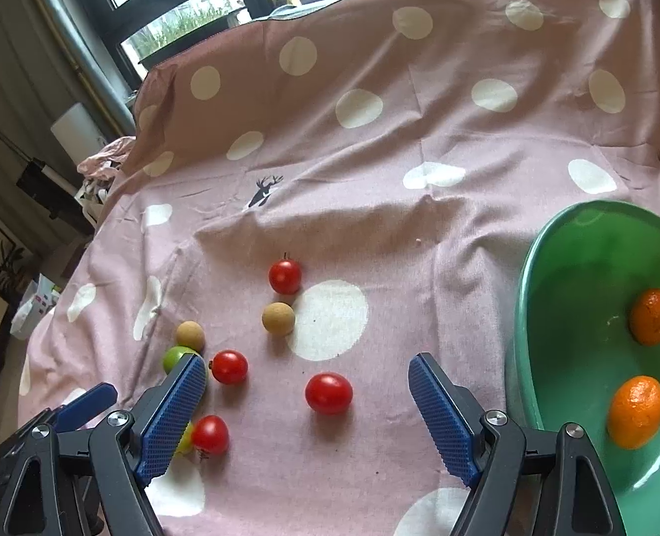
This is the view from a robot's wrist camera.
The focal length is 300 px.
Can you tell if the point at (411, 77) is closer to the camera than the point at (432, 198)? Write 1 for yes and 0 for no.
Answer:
0
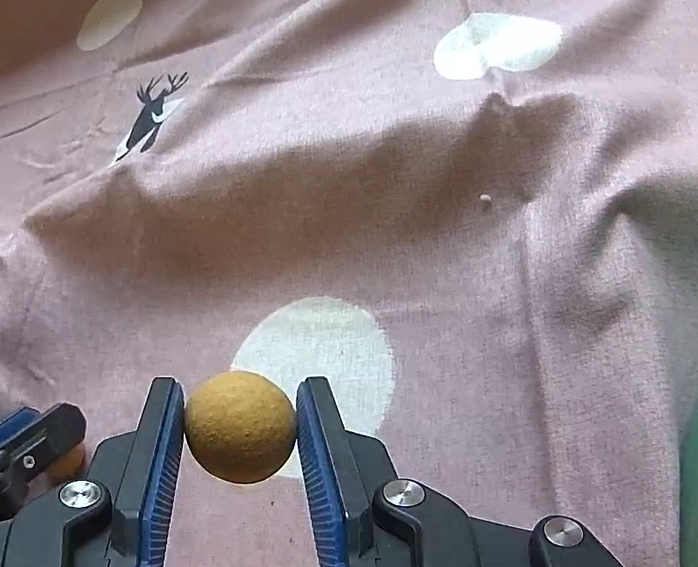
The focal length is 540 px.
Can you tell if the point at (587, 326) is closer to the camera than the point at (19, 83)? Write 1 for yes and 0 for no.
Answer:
1
